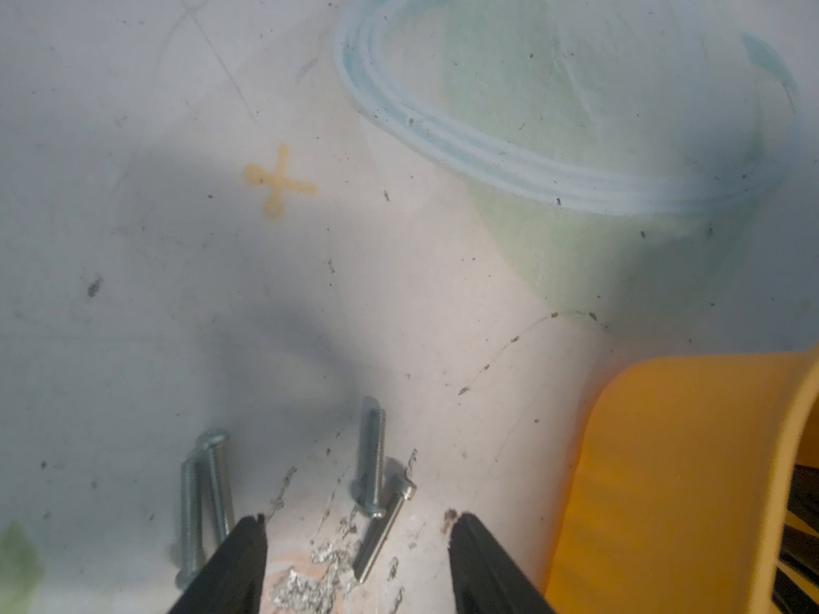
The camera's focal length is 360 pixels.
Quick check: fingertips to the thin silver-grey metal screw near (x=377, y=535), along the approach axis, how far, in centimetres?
1.7 cm

